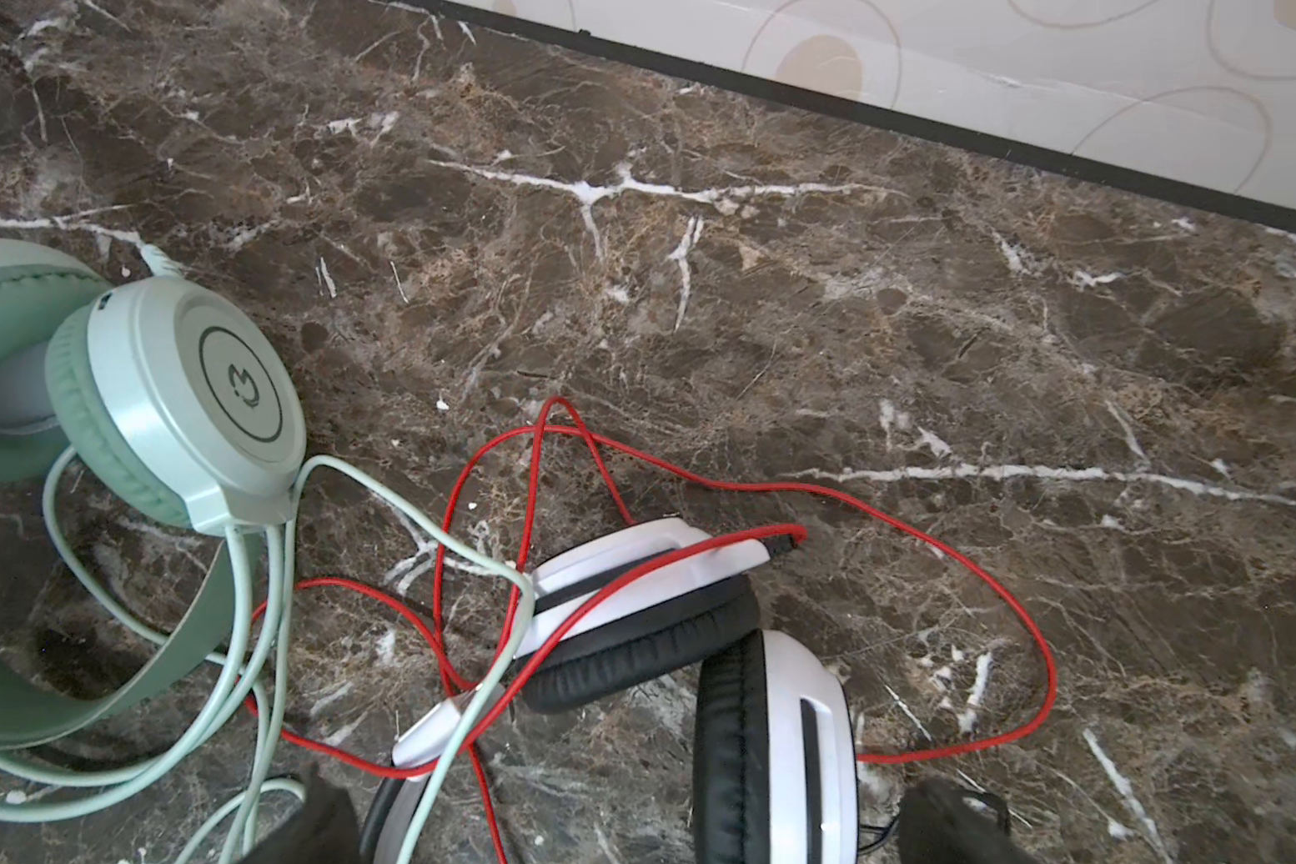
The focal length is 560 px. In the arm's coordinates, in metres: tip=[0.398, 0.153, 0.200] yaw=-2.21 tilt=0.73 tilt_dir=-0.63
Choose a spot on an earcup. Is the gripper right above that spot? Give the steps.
Earcup: at (118, 467)
Where the gripper would land: (630, 710)
Gap right in the image ≈ -0.181 m
Gap up in the image ≈ 0.086 m
Image right, in the arm's axes = (cos(yaw), sin(yaw)) = (cos(-2.21), sin(-2.21)) = (-0.597, -0.803)
Image up, in the arm's axes = (-sin(yaw), cos(yaw)) = (0.803, -0.597)
Move = gap right × image right + gap up × image up = -0.181 × (-0.597, -0.803) + 0.086 × (0.803, -0.597) = (0.177, 0.094) m
Goal = tip + move = (0.398, 0.153) + (0.177, 0.094) = (0.575, 0.247) m
Length of the move = √(0.177² + 0.094²) = 0.200 m
Lined up (within 0.02 m)? 0.200 ≥ 0.02, so no
